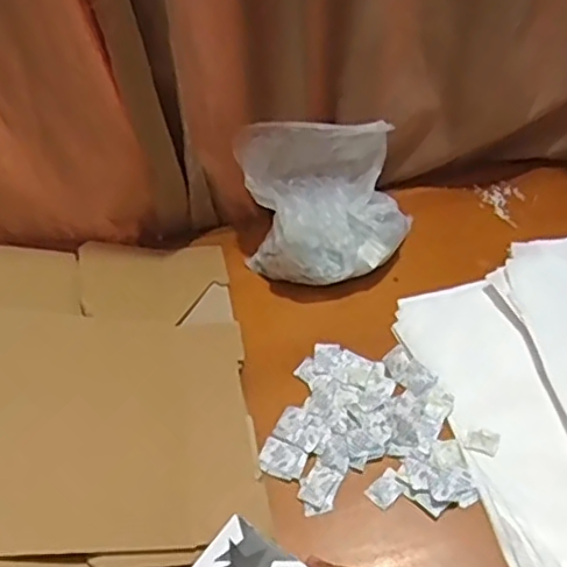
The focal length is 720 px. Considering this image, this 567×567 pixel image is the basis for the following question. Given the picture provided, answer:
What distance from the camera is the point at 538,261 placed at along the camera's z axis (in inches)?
34.91

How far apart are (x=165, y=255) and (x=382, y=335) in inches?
12.11

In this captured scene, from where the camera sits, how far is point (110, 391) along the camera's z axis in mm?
792

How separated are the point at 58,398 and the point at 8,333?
9.5 cm

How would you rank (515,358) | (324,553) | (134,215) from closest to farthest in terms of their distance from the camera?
(324,553) < (515,358) < (134,215)

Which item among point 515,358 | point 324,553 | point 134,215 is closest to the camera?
point 324,553

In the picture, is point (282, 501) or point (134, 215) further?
point (134, 215)

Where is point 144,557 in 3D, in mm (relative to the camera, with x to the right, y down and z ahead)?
(-136, 268, 700)

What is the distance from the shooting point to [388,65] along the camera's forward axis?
0.876m

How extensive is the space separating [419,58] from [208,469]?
1.774 feet

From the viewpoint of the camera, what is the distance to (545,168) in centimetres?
103.0

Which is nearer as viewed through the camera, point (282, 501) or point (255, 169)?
point (282, 501)

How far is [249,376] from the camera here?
846 millimetres

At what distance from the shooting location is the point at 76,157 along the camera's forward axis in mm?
837

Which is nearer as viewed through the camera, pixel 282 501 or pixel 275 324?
pixel 282 501

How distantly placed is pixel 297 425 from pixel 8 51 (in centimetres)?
48.8

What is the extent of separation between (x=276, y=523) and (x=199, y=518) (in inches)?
3.11

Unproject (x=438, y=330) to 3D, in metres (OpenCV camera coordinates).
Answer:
(0.187, 0.056, 0.869)

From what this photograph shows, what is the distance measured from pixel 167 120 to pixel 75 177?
0.480 ft

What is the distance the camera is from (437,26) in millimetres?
836

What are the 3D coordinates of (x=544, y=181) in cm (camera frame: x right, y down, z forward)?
(36.6, -14.4, 101.3)

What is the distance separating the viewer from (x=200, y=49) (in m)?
0.770

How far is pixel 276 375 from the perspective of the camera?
0.850 meters
